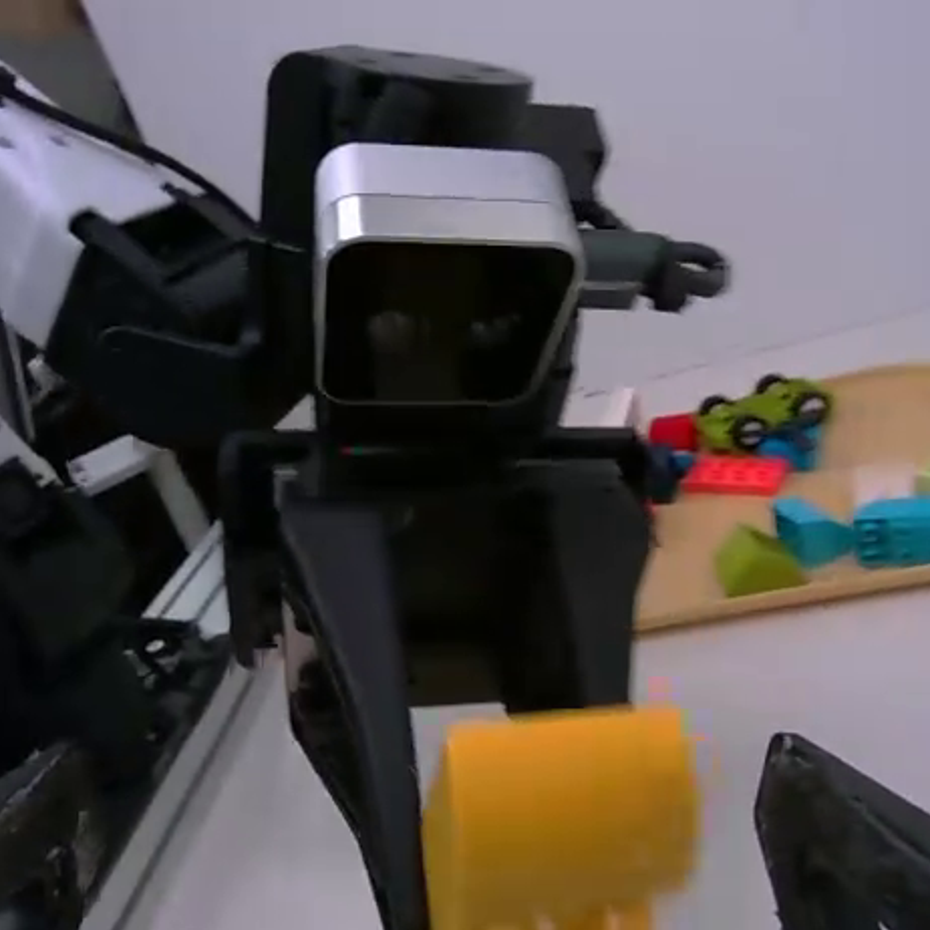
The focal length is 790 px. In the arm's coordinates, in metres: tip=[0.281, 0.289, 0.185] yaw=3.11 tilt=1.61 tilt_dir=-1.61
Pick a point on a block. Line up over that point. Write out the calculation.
Block: pixel (568, 816)
Spot straight below the gripper: (437, 795)
Gap right in the image ≈ 0.014 m
Gap up in the image ≈ -0.003 m
Image right, in the arm's axes = (cos(yaw), sin(yaw)) = (cos(3.11), sin(3.11)) = (-1.000, 0.032)
Image up, in the arm's axes = (-sin(yaw), cos(yaw)) = (-0.032, -1.000)
Move = gap right × image right + gap up × image up = 0.014 × (-1.000, 0.032) + (-0.003) × (-0.032, -1.000) = (-0.014, 0.003) m
Target = tip + move = (0.281, 0.289) + (-0.014, 0.003) = (0.267, 0.292) m
Distance to move = √((-0.014)² + 0.003²) = 0.014 m
Lined up already (within 0.02 m)? 0.014 < 0.02, so yes
